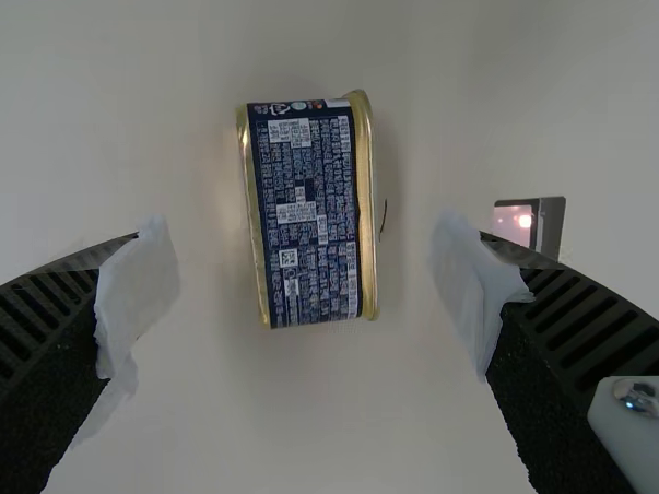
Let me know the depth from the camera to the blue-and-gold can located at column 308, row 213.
About 173 mm.
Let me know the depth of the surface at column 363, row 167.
About 173 mm.
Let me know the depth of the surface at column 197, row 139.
About 199 mm.
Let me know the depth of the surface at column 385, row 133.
About 222 mm.
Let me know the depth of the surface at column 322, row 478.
About 268 mm.
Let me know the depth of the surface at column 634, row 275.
About 296 mm.
